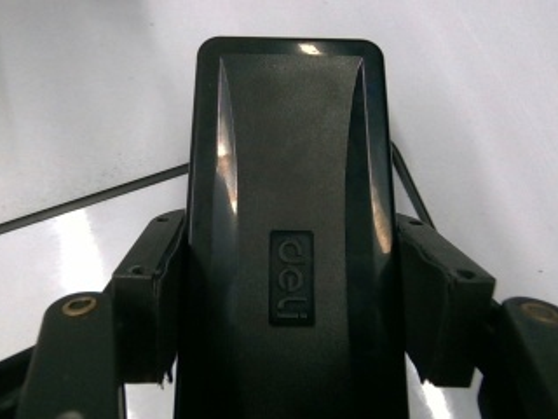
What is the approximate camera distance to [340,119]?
0.086 m

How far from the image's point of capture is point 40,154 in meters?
0.123

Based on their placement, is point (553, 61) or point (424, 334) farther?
point (553, 61)

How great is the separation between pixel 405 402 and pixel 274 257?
37mm

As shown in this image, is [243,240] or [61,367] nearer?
[61,367]

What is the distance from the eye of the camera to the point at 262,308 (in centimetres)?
7.5

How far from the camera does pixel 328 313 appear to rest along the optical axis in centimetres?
7.5

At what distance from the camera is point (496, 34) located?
15.0 centimetres

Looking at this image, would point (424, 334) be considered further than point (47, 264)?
No

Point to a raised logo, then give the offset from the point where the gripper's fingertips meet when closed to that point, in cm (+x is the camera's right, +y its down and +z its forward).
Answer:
[292, 278], offset (0.4, 0.7, -3.6)

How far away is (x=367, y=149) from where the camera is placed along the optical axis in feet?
0.280

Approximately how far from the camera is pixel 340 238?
8.0 cm

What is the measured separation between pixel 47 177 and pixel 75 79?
38mm

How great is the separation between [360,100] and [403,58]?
0.230 ft

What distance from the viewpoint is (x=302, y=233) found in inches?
3.12

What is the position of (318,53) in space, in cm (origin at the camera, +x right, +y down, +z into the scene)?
(0.9, -3.6, 8.9)

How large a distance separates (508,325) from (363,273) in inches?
1.01

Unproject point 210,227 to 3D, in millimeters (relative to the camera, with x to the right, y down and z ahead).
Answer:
(-15, 4, 79)
